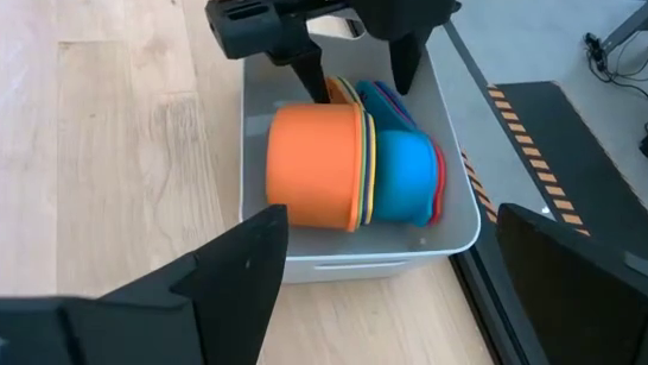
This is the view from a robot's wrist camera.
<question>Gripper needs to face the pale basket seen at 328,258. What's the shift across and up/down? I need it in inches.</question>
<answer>The sideways and vertical offset from the gripper's axis to the pale basket seen at 328,258 is 0.9 in to the left and 2.6 in down.</answer>
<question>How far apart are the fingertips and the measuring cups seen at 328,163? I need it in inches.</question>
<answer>The distance from the fingertips to the measuring cups seen at 328,163 is 4.8 in.</answer>
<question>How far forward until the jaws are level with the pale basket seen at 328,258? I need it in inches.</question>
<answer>To be level with the pale basket seen at 328,258, the gripper must still advance 2.8 in.</answer>
